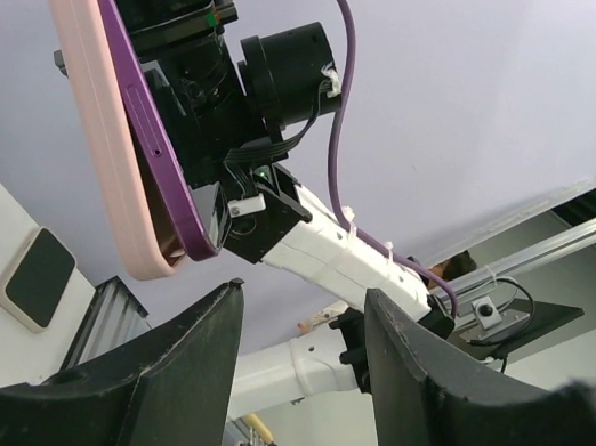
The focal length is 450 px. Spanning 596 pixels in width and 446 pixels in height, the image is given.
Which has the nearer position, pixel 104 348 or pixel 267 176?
pixel 267 176

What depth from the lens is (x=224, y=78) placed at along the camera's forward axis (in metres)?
0.258

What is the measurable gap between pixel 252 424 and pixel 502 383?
1076 millimetres

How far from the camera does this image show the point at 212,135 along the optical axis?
28.1 centimetres

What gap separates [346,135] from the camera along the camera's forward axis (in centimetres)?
73.8

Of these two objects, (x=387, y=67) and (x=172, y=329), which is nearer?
(x=172, y=329)

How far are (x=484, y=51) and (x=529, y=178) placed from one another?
0.276 metres

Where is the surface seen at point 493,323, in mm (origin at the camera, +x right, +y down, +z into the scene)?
(352, 181, 784)

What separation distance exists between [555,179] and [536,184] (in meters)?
0.042

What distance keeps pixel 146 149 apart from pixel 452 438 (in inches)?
3.93

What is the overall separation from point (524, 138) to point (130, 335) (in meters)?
0.764

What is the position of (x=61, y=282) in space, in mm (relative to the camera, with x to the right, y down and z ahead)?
(-317, 80, 608)

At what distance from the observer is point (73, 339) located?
1.960 ft

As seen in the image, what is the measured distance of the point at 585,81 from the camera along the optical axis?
77.0 cm

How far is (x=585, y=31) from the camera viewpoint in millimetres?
726

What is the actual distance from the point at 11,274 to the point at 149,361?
54.6 cm

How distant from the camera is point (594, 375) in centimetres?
228.5

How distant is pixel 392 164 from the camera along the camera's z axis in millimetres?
779

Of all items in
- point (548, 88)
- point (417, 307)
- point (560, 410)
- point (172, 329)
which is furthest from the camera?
point (548, 88)

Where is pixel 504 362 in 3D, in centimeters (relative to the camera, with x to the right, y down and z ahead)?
(30.9, 20.9, 64.9)

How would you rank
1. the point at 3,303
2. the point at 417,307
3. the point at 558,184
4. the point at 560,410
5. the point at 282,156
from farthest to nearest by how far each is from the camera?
1. the point at 558,184
2. the point at 3,303
3. the point at 417,307
4. the point at 282,156
5. the point at 560,410

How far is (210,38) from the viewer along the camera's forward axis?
0.720ft
